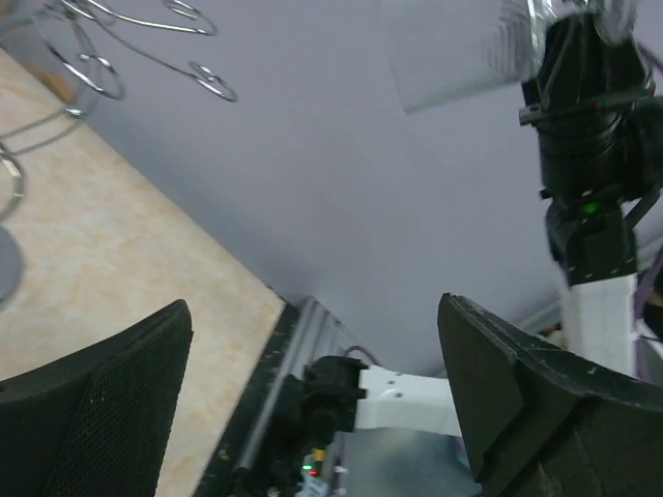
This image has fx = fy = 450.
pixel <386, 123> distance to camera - 0.721 meters
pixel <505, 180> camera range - 0.728 meters
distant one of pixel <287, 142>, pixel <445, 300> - pixel <287, 142>
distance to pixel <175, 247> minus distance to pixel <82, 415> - 0.626 meters
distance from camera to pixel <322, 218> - 0.814 meters
